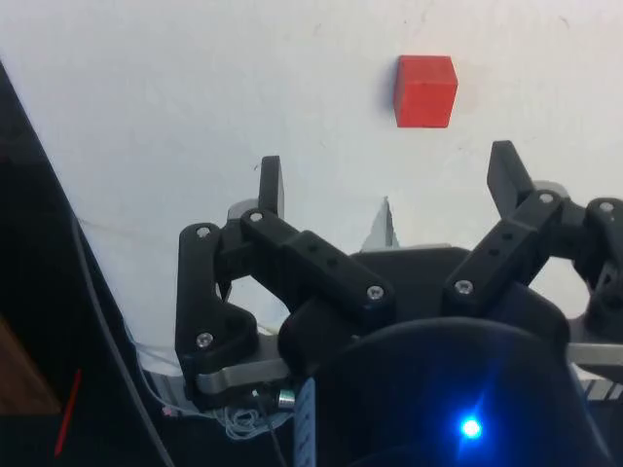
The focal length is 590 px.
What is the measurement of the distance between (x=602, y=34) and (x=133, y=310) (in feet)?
2.204

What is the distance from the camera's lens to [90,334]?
1.199m

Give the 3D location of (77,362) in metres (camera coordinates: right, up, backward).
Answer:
(-0.462, -0.232, -1.169)

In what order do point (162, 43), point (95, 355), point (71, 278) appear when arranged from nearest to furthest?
1. point (162, 43)
2. point (95, 355)
3. point (71, 278)

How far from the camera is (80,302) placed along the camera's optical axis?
122.8cm

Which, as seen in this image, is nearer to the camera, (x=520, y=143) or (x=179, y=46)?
(x=179, y=46)

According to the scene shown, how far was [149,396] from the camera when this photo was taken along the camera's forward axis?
1.066 meters

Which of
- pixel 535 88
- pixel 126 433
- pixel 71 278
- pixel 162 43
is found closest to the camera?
pixel 162 43

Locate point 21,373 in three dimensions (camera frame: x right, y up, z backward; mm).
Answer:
(-495, -219, -1014)

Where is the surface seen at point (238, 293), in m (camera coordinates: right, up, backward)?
(-0.104, -0.069, -0.828)

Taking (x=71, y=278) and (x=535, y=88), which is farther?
(x=71, y=278)

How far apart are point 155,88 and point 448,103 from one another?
0.946 ft

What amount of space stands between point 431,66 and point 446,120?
52mm

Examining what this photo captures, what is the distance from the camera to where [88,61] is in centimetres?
57.6

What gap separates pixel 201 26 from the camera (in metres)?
0.551

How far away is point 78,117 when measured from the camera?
62.1 cm

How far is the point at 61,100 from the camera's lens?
60.7 centimetres

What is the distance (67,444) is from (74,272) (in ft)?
1.178

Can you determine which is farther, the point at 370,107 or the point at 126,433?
the point at 126,433

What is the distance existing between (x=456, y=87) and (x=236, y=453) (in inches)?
30.86

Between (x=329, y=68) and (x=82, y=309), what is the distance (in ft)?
2.823

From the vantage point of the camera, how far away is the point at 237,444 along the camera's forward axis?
42.27 inches

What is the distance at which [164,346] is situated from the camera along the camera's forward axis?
0.917 meters
